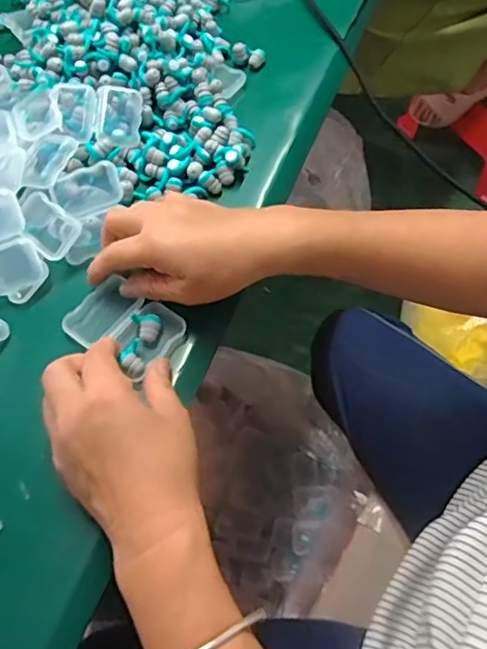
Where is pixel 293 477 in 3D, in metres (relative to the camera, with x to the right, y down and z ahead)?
(0.062, 0.187, 0.714)

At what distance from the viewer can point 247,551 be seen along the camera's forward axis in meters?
0.668

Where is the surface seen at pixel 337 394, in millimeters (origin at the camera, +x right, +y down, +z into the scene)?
(101, 72, 605)

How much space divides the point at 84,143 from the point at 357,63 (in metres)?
0.750

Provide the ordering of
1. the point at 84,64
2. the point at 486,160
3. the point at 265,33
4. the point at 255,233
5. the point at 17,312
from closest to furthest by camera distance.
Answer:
the point at 255,233 → the point at 17,312 → the point at 84,64 → the point at 265,33 → the point at 486,160

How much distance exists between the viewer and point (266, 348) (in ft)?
3.766

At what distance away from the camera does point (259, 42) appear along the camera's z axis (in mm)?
573

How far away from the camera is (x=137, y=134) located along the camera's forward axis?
18.25 inches

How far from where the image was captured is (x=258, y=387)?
2.249 ft

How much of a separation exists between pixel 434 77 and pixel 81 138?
87.8cm

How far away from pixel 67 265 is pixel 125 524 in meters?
0.211

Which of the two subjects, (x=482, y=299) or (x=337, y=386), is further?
(x=337, y=386)

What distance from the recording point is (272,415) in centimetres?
67.1

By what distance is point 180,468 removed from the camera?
0.998 ft

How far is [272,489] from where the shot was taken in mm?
711

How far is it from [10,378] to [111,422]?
13.7cm

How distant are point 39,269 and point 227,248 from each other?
0.154 meters

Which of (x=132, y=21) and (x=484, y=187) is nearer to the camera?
(x=132, y=21)

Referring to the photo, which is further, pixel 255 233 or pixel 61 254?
pixel 61 254

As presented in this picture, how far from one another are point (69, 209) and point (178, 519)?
260mm

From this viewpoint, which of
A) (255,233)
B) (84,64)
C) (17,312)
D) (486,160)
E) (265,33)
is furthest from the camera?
(486,160)

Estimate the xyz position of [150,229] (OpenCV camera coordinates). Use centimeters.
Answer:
(-6.0, -6.3, 36.1)

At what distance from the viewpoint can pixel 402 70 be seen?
104.7cm
